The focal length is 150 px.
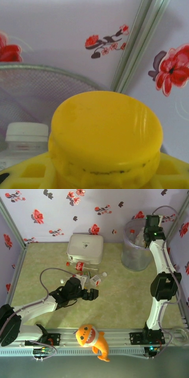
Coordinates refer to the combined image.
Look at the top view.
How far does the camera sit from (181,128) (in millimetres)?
329

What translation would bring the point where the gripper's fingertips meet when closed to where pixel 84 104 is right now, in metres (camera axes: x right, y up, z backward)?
(-0.007, 0.032, 0.022)

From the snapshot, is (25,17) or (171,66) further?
(171,66)

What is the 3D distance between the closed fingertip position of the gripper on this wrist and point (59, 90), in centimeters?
11.8

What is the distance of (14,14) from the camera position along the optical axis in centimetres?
20.9

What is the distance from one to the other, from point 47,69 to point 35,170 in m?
0.13

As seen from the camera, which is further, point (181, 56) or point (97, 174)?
point (181, 56)

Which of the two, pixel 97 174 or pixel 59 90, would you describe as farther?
pixel 59 90

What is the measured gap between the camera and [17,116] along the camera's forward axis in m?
0.22

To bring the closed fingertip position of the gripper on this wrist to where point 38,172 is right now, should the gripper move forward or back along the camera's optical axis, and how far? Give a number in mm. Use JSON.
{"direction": "back", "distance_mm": 28}

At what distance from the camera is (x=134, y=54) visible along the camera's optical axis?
353 mm

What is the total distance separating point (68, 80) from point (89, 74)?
0.658 feet

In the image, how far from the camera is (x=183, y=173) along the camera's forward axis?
0.197 ft

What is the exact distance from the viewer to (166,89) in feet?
1.10

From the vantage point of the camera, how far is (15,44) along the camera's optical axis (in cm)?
24.0

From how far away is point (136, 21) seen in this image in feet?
1.03

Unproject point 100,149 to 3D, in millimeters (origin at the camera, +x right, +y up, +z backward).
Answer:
(2, -19, -52)

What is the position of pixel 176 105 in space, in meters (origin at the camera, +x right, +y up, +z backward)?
(0.176, -0.023, -0.324)

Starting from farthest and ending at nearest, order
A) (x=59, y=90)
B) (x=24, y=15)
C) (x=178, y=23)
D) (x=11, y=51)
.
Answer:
(x=178, y=23) → (x=11, y=51) → (x=24, y=15) → (x=59, y=90)

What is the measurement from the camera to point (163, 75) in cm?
33.1

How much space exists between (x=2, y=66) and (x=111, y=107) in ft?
0.47

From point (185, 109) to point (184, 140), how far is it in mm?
75

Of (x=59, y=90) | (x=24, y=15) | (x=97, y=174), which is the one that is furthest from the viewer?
(x=24, y=15)

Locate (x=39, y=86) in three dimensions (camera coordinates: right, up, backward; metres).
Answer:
(-0.068, 0.010, -0.190)

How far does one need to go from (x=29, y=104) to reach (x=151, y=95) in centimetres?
28.7

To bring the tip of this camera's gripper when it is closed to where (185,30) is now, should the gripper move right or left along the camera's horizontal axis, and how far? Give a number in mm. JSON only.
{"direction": "right", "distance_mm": 156}

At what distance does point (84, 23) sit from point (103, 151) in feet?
0.86
